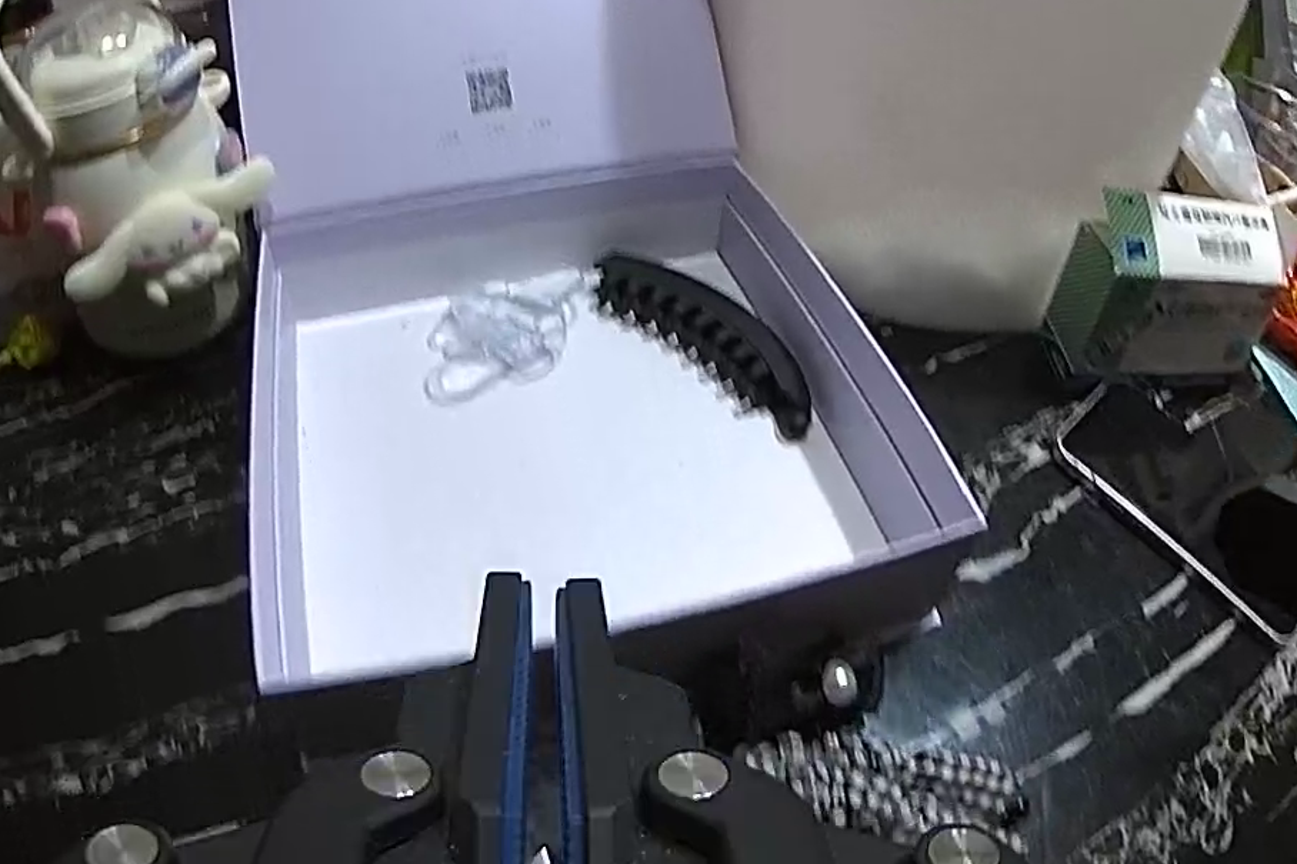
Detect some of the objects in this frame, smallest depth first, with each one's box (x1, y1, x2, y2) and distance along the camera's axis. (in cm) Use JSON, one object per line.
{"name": "green white small box", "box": [1046, 190, 1284, 377], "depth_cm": 31.3}
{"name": "white plush toy", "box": [46, 159, 274, 307], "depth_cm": 33.5}
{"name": "black hair claw clip", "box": [596, 251, 813, 441], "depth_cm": 36.3}

